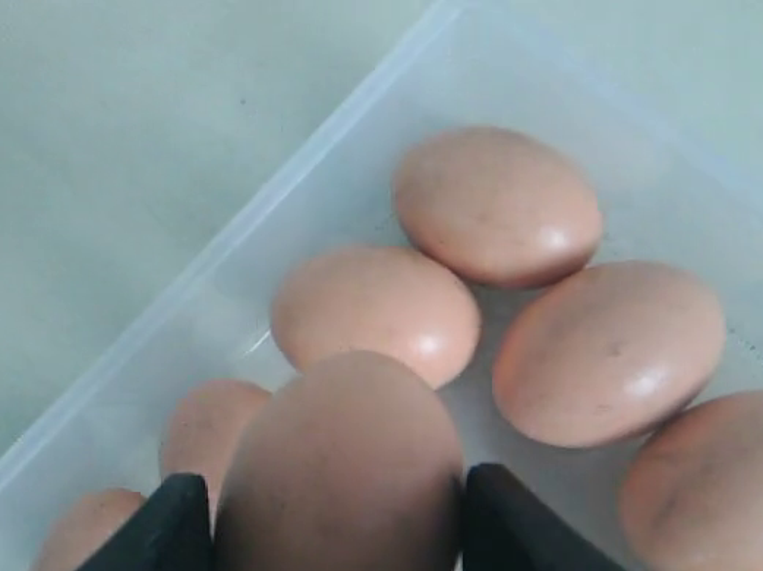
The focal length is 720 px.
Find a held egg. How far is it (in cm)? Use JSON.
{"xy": [336, 562], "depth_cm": 10.1}
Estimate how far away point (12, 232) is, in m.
0.26
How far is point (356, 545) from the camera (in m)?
0.10
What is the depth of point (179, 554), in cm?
9.8
